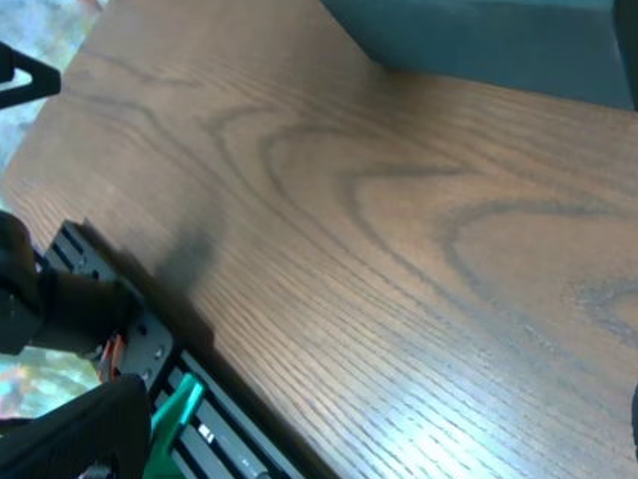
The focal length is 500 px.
The box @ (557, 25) lies ahead of the gripper tips, along the gripper axis, by 6.8 inches.
In the tool frame, the up-or-down offset from the tool line to the box is 2.4 inches up.
Laterally, the box lies away from the gripper tips by 3.1 inches right.
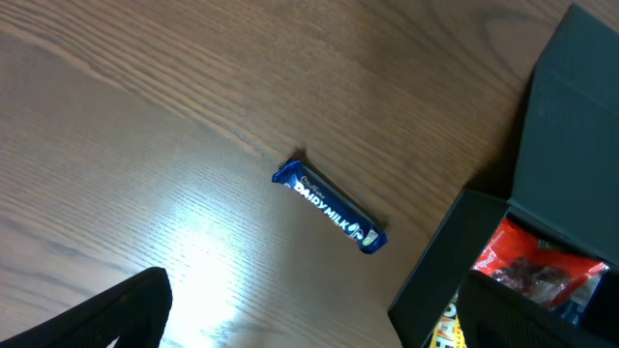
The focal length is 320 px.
The blue packet @ (295, 175) lies ahead of the gripper tips, along the gripper axis, by 9.0 inches.
Laterally, the blue packet @ (295, 175) lies away from the gripper tips by 0.7 inches left.
